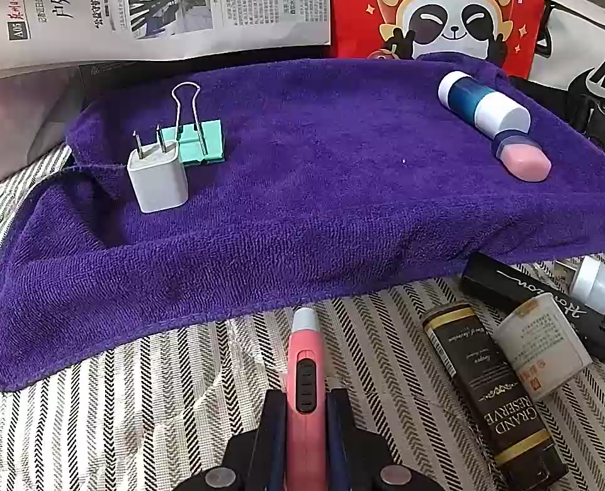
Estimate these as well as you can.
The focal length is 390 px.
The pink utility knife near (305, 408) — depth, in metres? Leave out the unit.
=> 0.106
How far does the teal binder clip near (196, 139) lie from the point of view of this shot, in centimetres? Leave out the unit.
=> 22.6
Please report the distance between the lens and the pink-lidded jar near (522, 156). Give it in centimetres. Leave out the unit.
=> 21.5
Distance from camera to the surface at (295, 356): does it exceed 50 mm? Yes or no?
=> yes
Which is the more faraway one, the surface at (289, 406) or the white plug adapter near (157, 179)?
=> white plug adapter near (157, 179)
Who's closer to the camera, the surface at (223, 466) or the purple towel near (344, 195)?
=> surface at (223, 466)
